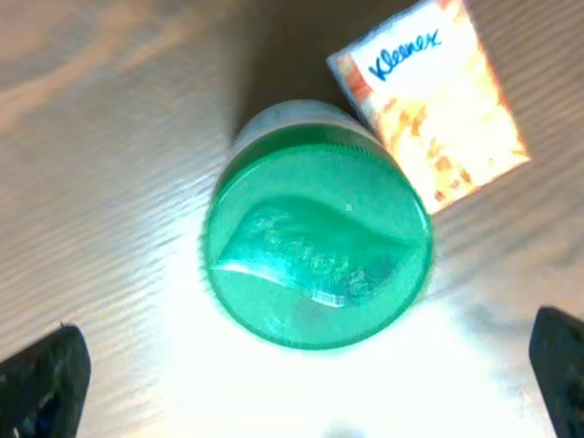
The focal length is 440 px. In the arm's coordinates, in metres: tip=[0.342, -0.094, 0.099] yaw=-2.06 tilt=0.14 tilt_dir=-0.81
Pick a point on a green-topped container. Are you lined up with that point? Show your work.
Green-topped container: pixel (318, 237)
Going straight down, the gripper lands at: (293, 293)
Error right in the picture ≈ 0.007 m
Error up in the picture ≈ 0.016 m
Picture right, in the arm's axes = (cos(yaw), sin(yaw)) = (cos(-2.06), sin(-2.06)) = (-0.470, -0.883)
Picture up, in the arm's axes = (-sin(yaw), cos(yaw)) = (0.883, -0.470)
Move = error right × picture right + error up × picture up = 0.007 × (-0.470, -0.883) + 0.016 × (0.883, -0.470) = (0.011, -0.014) m
Goal = tip + move = (0.342, -0.094) + (0.011, -0.014) = (0.353, -0.108) m
Distance to move = √(0.011² + (-0.014)²) = 0.018 m
Lined up (within 0.02 m)? 0.018 < 0.02, so yes
